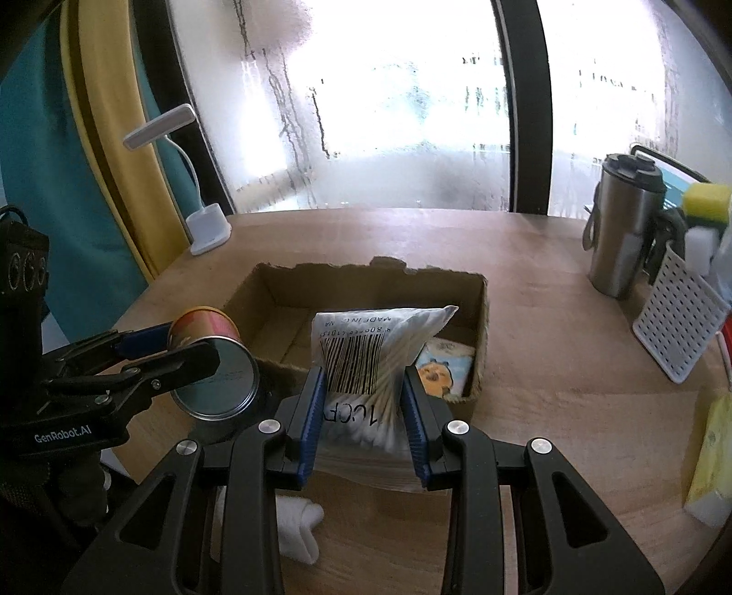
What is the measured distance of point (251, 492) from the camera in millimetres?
51

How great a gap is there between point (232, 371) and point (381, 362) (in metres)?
0.099

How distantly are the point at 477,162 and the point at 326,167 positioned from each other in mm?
325

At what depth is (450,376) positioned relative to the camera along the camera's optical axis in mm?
211

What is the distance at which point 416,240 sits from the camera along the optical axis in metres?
0.423

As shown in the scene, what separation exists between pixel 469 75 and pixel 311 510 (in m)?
0.614

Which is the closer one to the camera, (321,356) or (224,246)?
(321,356)

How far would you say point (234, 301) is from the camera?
29.3 centimetres

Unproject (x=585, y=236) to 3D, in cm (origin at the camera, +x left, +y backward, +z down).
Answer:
(-30.2, -28.5, -8.6)

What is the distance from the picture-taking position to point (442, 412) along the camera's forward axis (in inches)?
3.42

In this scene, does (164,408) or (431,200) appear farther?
(431,200)

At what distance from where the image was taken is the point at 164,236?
0.527 metres

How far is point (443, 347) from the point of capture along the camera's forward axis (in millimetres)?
234

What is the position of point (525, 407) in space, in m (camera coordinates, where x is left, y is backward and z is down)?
(-0.142, -0.201, 0.093)

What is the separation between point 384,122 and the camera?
0.465 m

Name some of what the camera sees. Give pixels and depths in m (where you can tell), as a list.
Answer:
- cartoon animal (442, 371): 0.216 m
- wooden counter (540, 284): 0.300 m
- steel tumbler (622, 229)
- white perforated basket (677, 330)
- open cardboard box (481, 321)

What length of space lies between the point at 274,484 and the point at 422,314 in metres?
0.090

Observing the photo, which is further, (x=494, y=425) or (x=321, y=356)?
(x=494, y=425)
